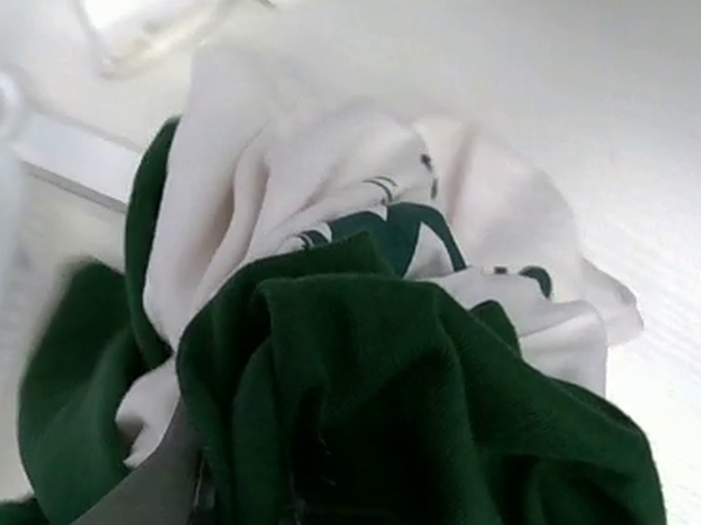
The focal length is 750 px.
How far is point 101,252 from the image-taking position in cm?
40.2

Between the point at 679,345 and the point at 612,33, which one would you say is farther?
the point at 612,33

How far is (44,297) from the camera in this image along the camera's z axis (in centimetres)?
39.9

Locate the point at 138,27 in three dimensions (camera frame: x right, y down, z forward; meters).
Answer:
(-0.121, -0.133, 0.419)

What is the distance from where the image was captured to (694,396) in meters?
0.362

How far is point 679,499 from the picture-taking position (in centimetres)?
35.2

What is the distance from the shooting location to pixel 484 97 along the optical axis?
0.401 m

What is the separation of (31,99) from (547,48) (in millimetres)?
288

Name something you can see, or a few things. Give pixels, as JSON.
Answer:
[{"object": "green t-shirt", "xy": [416, 425]}]

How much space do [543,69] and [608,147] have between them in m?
0.053

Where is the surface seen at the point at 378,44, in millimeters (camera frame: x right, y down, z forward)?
(14, -117, 413)

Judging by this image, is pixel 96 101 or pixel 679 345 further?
pixel 96 101

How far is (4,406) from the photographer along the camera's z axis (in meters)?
0.387

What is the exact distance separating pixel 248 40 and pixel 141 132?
79 millimetres

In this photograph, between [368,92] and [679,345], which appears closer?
[679,345]

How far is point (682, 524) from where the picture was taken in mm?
350

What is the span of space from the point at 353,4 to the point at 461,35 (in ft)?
0.202

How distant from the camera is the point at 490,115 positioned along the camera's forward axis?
399 millimetres
